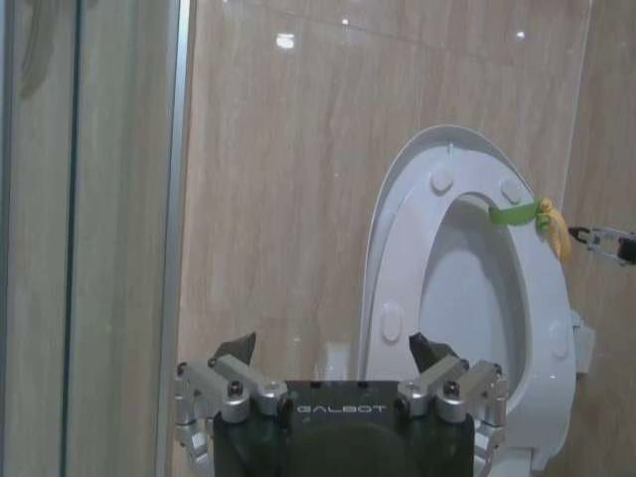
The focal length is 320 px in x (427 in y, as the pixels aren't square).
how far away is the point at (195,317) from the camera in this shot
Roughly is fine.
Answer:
Its depth is about 86 centimetres.
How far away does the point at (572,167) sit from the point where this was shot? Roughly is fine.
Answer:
The depth is 93 centimetres.
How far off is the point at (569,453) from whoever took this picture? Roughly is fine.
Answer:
That's 87 centimetres.
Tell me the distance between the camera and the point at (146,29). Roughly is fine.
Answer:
It's roughly 77 centimetres from the lens.
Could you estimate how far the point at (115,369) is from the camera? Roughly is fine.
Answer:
It's about 76 centimetres away.
